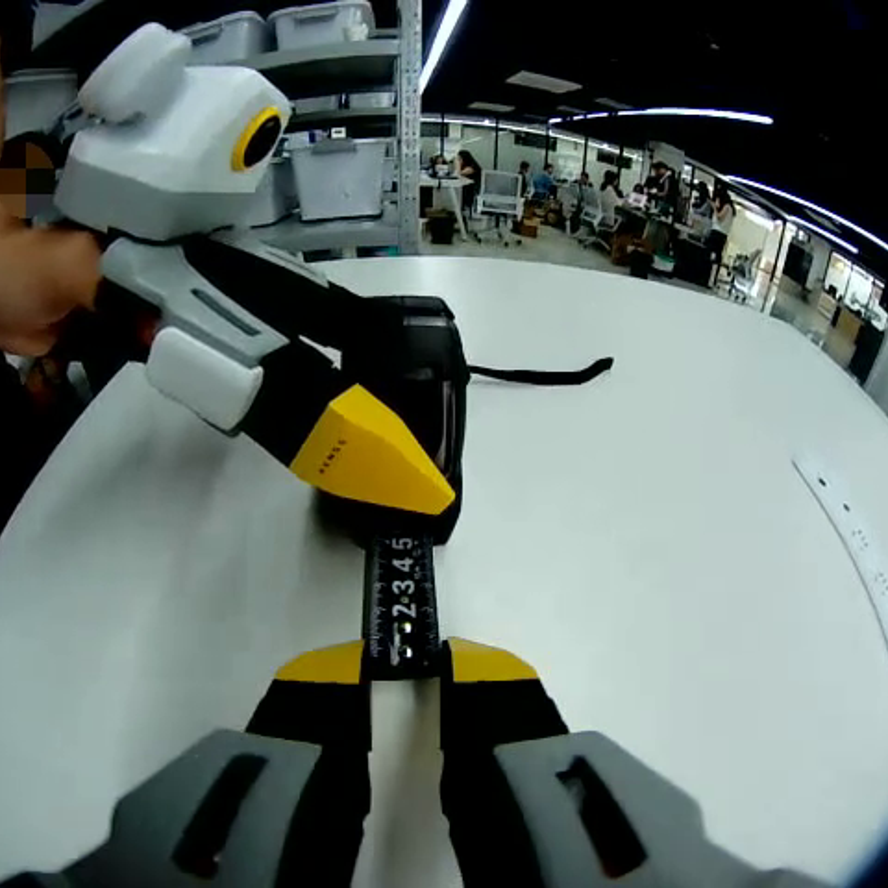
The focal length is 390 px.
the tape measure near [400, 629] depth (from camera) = 11 cm
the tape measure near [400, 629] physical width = 2 cm
